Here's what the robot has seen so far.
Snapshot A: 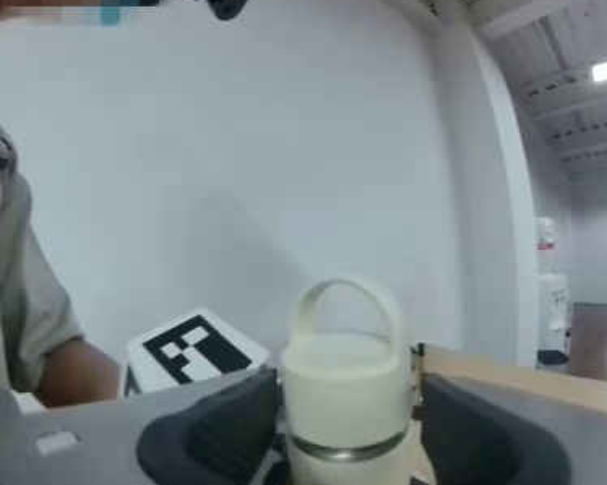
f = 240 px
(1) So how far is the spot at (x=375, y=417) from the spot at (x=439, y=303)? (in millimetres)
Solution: About 449 mm apart.
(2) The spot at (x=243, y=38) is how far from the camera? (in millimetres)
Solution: About 635 mm.
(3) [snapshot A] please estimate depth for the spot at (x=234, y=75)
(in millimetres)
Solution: Depth: 619 mm.
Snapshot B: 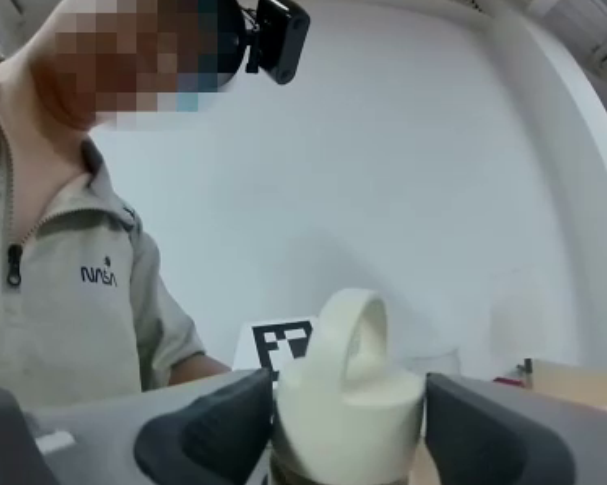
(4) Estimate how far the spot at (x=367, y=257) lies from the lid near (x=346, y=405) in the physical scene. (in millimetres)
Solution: It's about 597 mm.
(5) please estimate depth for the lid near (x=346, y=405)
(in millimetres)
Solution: That's 69 mm.
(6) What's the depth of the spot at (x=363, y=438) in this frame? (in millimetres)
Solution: Close to 67 mm.
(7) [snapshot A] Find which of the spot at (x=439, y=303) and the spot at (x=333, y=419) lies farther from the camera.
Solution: The spot at (x=439, y=303) sits farther back.
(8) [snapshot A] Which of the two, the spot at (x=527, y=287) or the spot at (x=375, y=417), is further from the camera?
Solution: Probably the spot at (x=527, y=287).
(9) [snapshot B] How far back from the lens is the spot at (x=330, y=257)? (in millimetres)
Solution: That's 641 mm.
